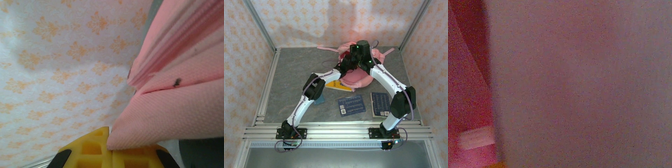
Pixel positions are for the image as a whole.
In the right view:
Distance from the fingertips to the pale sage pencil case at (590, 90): 0.053 metres.
